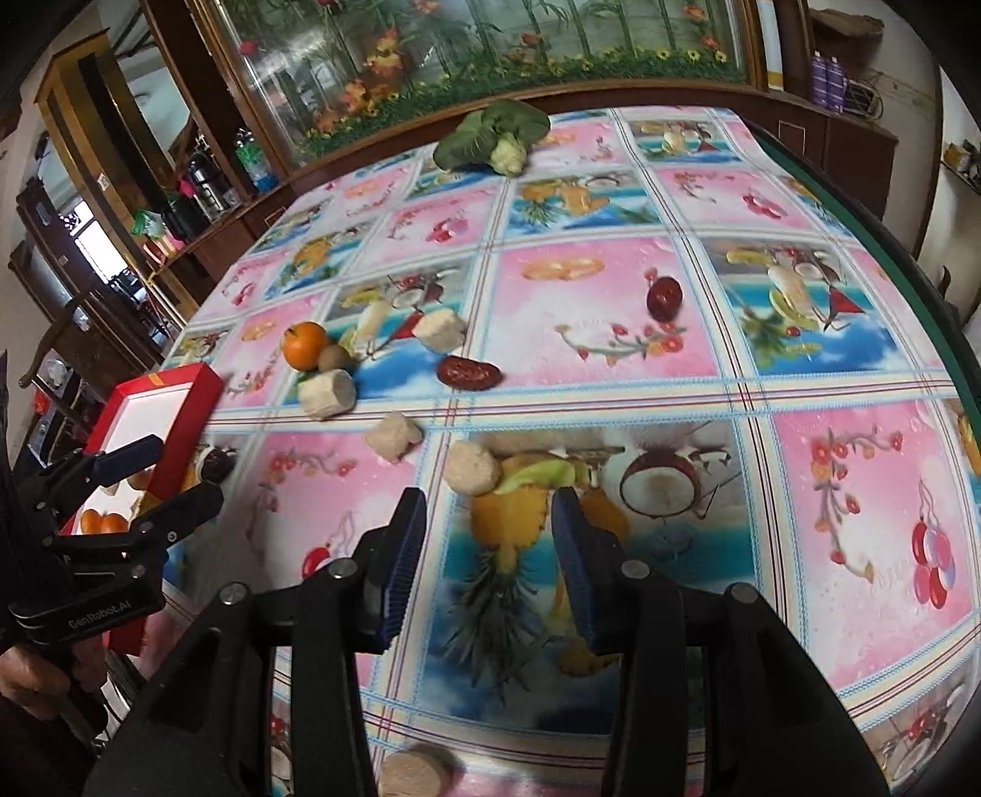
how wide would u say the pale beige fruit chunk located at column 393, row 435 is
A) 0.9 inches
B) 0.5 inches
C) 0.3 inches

A) 0.9 inches

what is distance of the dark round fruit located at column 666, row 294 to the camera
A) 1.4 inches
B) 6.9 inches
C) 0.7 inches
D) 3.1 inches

B) 6.9 inches

